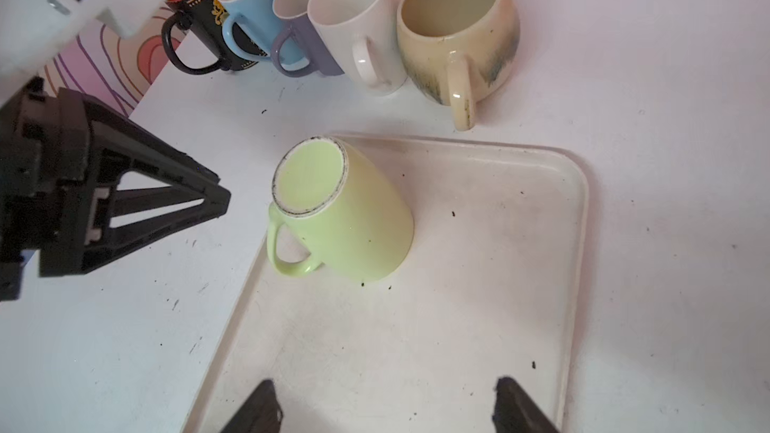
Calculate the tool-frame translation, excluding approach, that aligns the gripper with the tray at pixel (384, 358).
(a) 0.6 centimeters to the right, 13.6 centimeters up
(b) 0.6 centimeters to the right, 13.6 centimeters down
b

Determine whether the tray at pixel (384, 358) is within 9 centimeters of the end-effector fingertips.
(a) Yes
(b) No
b

